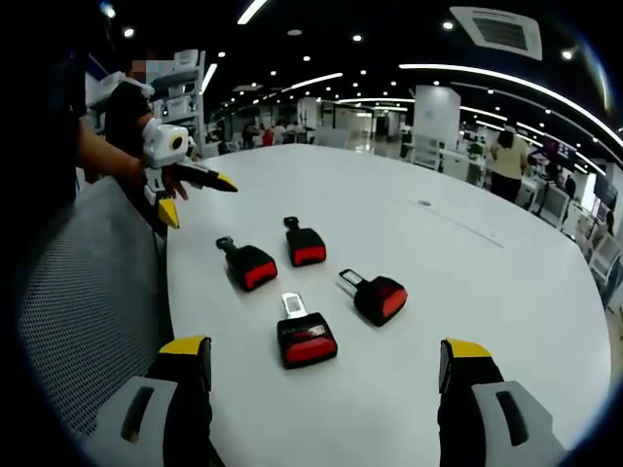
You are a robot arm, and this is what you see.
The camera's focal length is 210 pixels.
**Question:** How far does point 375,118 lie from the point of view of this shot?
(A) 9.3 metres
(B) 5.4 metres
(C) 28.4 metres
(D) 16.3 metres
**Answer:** B

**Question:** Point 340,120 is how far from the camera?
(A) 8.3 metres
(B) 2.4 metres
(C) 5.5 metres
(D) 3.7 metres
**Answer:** C

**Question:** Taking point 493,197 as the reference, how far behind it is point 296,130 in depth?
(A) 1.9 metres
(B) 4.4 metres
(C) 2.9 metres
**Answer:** B

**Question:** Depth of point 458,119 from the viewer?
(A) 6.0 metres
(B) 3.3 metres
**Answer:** B

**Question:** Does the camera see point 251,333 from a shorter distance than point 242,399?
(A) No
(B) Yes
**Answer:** A

